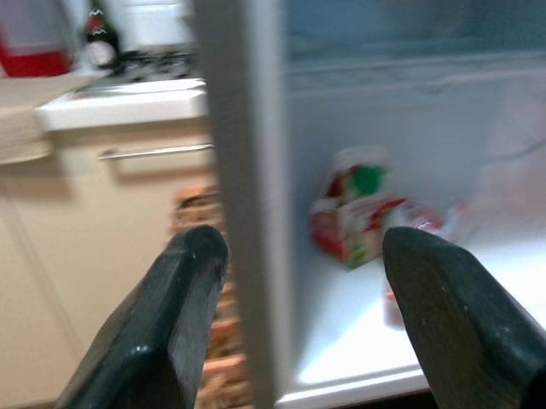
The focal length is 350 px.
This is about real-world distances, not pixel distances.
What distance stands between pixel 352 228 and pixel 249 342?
0.540ft

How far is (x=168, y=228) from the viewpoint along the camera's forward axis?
1.999 feet

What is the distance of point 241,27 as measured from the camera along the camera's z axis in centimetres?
12.7

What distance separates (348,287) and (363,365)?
3.08 inches

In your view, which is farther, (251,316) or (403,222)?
(403,222)

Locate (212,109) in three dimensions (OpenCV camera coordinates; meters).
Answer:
(-0.026, -0.038, 0.138)

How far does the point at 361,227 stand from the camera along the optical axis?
333 mm

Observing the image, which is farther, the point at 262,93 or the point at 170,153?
the point at 170,153

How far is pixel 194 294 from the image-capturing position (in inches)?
2.78

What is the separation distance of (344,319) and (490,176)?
28.8 cm

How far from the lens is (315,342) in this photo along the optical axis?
10.79 inches

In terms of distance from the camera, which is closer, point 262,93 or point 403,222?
point 262,93

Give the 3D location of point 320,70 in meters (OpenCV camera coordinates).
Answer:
(0.040, -0.122, 0.317)

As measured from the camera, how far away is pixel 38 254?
0.599 m

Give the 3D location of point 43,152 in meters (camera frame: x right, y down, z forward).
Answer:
(-0.347, -0.076, 0.510)

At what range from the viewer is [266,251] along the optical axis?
0.179 m

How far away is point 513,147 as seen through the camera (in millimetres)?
422

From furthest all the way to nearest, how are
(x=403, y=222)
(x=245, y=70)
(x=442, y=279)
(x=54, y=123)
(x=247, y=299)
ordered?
1. (x=54, y=123)
2. (x=403, y=222)
3. (x=247, y=299)
4. (x=245, y=70)
5. (x=442, y=279)

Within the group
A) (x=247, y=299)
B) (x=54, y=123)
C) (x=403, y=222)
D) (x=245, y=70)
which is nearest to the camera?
(x=245, y=70)

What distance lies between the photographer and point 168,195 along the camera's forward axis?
0.578 m

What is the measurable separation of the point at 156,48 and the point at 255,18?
2.634 feet

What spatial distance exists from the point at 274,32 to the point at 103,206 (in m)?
0.536
